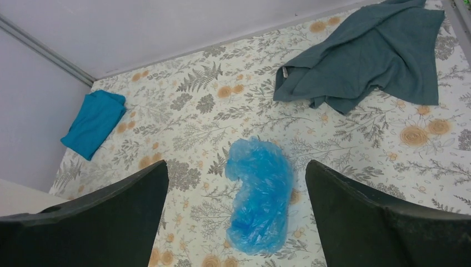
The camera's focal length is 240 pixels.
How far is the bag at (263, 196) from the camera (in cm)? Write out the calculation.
Physical span ≈ 10.5 cm
Edges: (234, 196), (291, 196)
Span in pixels = 291 - 234 = 57 px
Distance from the camera = focal length · physical span / span in pixels = 240 · 10.5 / 57 = 44.2 cm
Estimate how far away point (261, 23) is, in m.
0.674
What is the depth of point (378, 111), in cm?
45.8
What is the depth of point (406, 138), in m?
0.419
